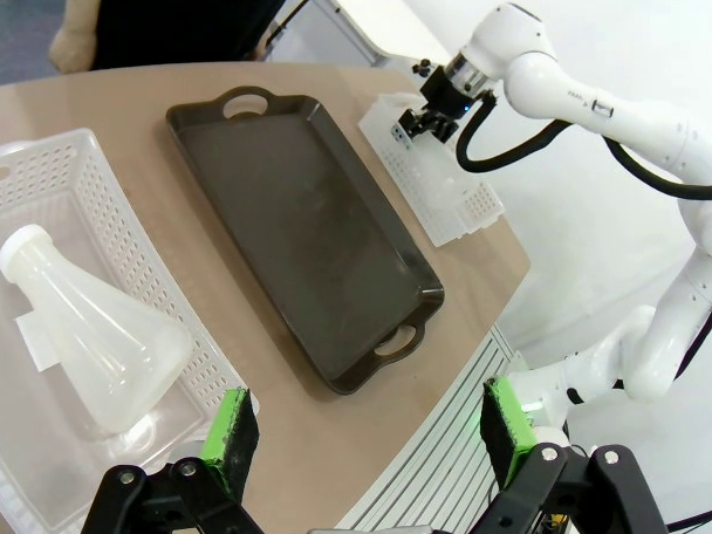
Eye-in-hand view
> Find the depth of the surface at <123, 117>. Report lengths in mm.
424
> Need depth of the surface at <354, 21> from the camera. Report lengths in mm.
1014
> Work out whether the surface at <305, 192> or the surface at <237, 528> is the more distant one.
surface at <305, 192>
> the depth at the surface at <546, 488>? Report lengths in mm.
77
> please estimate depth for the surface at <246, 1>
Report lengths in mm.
578
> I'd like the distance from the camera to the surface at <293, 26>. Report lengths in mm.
1920
